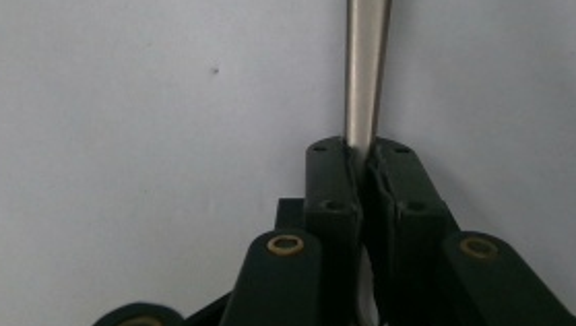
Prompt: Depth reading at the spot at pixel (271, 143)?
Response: 11 centimetres

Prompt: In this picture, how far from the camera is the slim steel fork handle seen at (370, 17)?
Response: 9 centimetres

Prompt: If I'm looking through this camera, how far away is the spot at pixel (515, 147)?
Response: 11 centimetres

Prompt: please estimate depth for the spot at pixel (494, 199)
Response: 11 centimetres

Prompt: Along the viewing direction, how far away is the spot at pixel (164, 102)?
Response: 11 centimetres

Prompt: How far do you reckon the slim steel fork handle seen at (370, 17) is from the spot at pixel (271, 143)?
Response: 4 centimetres

